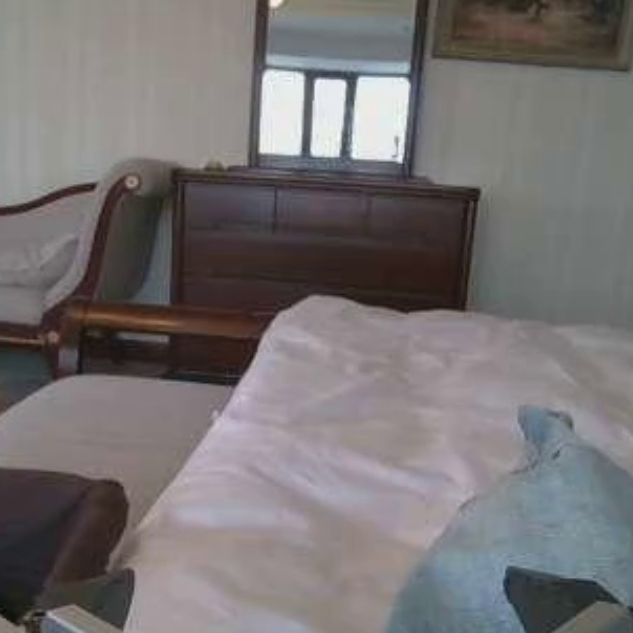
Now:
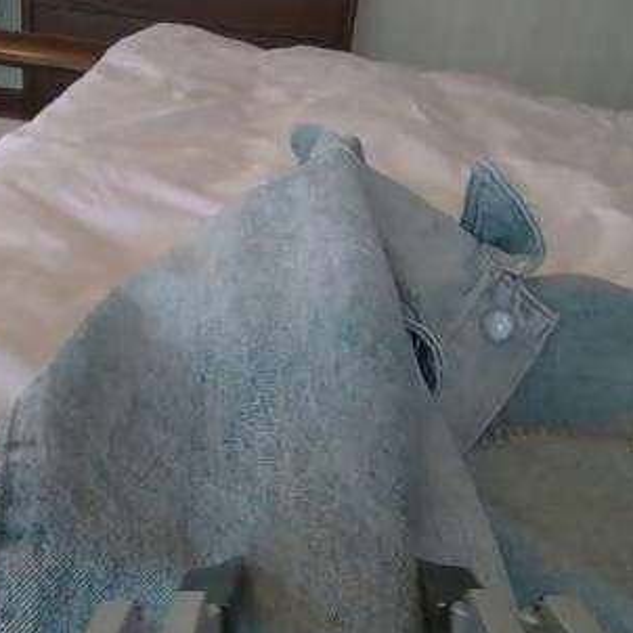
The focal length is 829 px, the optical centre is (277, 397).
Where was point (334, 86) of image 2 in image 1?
[479, 350]
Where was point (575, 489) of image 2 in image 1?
out of view
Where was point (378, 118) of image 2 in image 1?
[529, 381]
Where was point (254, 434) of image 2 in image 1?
out of view
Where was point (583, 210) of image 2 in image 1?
out of view
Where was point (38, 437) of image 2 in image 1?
out of view
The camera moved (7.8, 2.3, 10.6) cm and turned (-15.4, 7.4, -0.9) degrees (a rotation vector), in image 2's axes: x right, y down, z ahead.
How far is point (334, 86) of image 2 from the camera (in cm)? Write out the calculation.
In image 1: (479, 350)
Lens distortion: small
Without the rotation = (479, 350) rotated by (15.4, -7.4, 0.9) degrees = (378, 123)
Disparity in x = 378 - 334 = 44 px
Pixels from centre = 378 - 277 = 101 px
Depth = (focal length * move right - pixels from centre * move ahead) / disparity = (829 * 7.8 - 101 * 10.6) / 44 = (6466.2 - 1070.6) / 44 = 5395.6 / 44 = 122.6 cm
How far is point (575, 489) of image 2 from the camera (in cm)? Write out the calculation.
In image 1: out of view, so can't triangulate
Depth ~ 38.5 cm
